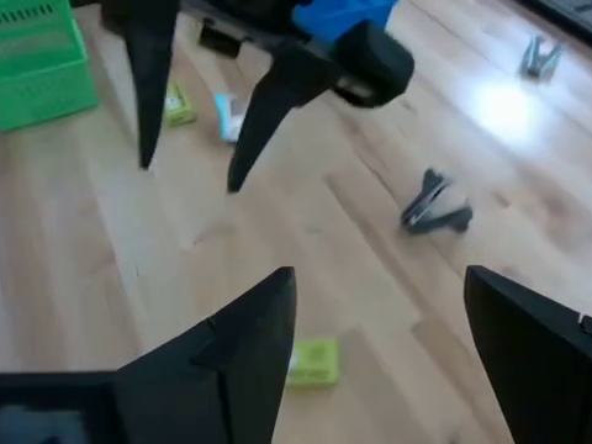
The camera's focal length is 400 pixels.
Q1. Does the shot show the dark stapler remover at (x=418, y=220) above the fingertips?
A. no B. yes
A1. B

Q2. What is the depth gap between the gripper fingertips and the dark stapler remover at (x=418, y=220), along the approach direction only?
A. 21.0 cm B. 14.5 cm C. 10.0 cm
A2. A

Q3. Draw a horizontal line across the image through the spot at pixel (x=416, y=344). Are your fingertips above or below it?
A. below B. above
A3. B

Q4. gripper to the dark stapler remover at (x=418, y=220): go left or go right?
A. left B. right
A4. B

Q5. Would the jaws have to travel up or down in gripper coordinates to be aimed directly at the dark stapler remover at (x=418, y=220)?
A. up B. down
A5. B

